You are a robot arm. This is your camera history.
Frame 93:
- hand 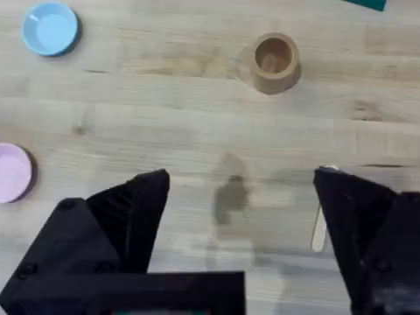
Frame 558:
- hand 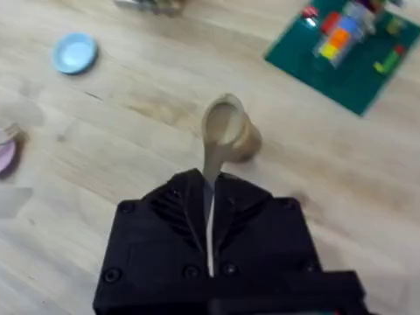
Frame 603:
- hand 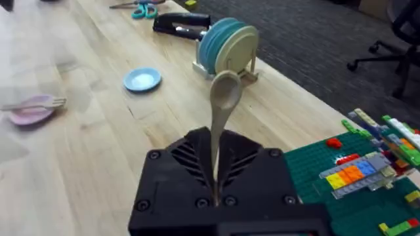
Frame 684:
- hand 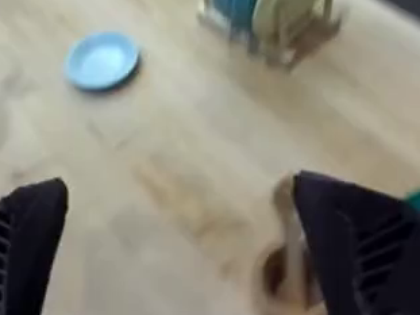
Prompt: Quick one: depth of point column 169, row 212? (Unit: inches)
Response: 16.4

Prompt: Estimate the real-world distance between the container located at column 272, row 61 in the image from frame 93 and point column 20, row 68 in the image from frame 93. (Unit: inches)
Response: 13.8

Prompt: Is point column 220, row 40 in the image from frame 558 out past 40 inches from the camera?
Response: no

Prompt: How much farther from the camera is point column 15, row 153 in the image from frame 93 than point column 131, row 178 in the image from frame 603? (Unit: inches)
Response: 3.6

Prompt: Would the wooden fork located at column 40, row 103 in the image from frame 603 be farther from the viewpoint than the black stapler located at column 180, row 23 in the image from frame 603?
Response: no

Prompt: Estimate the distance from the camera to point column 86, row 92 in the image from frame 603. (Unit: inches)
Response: 19.5

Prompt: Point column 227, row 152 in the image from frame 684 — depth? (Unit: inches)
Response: 17.4

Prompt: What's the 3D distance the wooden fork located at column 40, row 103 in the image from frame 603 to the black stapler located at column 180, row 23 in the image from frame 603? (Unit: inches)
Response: 14.7

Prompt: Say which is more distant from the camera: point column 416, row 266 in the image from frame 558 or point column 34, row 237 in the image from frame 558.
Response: point column 34, row 237 in the image from frame 558

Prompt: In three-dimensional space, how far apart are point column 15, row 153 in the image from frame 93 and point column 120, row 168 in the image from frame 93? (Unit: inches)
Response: 5.5

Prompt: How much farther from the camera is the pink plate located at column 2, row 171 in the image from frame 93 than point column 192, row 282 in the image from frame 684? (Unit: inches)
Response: 2.6

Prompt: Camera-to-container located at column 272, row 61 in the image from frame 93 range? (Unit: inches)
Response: 16.3

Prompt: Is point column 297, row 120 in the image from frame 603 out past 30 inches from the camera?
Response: no

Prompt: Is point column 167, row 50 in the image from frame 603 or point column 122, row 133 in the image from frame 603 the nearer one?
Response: point column 122, row 133 in the image from frame 603

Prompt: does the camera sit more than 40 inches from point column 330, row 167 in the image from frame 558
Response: no

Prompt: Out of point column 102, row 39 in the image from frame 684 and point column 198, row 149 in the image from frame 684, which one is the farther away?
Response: point column 102, row 39 in the image from frame 684

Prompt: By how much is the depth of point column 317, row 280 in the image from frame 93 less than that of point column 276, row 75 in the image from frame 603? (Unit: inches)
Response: 5.3

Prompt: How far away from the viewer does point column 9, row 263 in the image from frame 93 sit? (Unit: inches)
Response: 17.4

